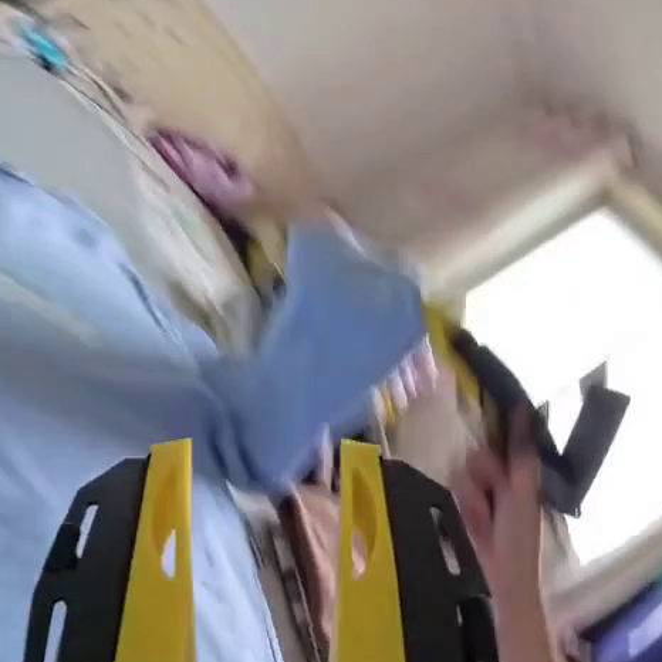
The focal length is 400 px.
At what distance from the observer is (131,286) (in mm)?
518

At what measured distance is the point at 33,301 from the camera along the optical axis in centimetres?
30.0

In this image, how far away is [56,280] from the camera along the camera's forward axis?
0.352m

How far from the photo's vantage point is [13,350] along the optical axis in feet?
0.789

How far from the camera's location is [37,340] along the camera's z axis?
0.905 feet

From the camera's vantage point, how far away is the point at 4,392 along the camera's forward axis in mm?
209

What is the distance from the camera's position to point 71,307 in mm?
355

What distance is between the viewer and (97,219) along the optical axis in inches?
21.85

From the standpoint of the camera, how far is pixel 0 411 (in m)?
0.195
